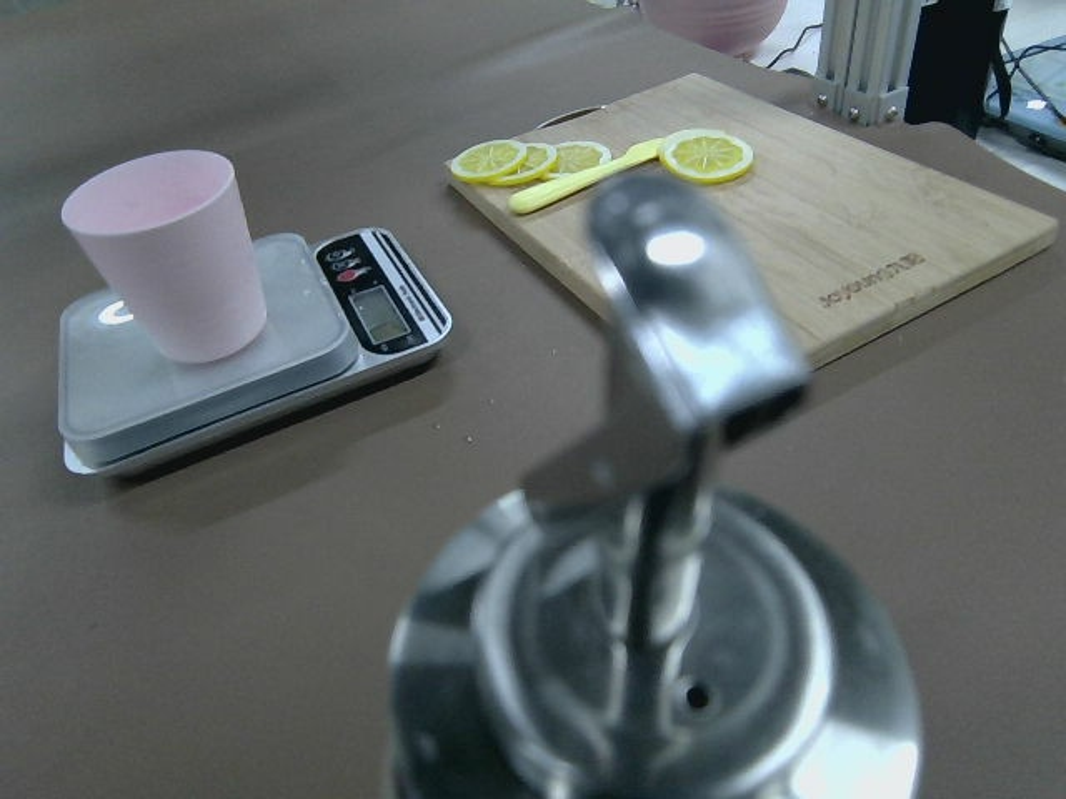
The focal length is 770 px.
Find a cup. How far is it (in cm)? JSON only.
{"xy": [160, 225], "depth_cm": 32.5}
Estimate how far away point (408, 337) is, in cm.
41.5
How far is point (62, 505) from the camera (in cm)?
38.3
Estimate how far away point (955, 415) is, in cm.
35.2
